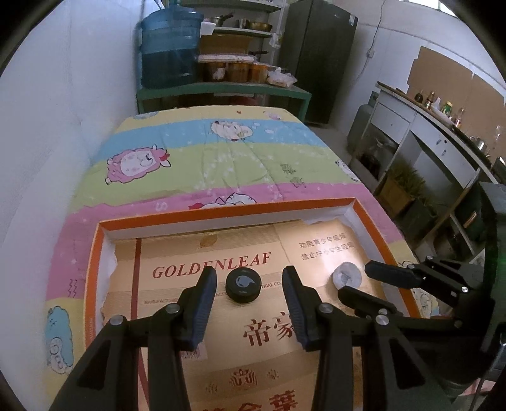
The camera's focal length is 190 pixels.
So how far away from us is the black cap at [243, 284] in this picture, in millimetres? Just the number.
150
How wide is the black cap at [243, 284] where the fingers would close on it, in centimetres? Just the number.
2.9
